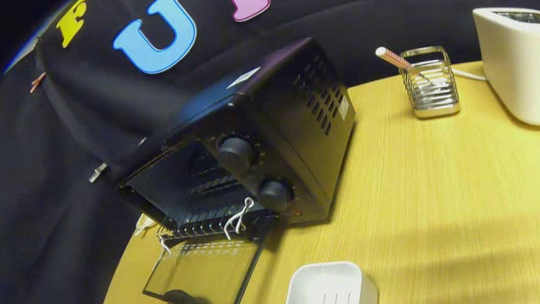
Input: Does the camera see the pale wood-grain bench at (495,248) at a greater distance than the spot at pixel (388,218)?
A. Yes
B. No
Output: B.
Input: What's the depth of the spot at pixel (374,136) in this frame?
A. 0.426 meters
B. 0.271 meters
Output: A.
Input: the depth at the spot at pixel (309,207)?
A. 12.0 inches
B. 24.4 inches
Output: A.
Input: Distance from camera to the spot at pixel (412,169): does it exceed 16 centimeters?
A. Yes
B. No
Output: A.
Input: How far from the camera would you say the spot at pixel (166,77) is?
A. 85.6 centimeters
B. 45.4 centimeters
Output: A.
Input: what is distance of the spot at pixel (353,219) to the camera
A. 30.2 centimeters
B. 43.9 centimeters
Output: A.
